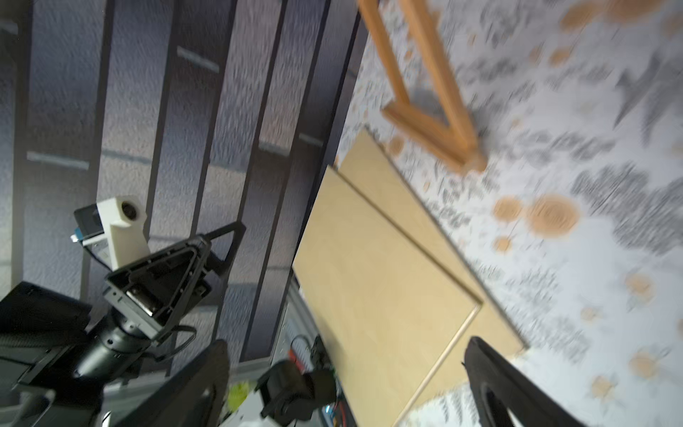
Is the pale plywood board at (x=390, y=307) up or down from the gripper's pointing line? down
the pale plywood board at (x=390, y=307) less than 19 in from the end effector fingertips yep
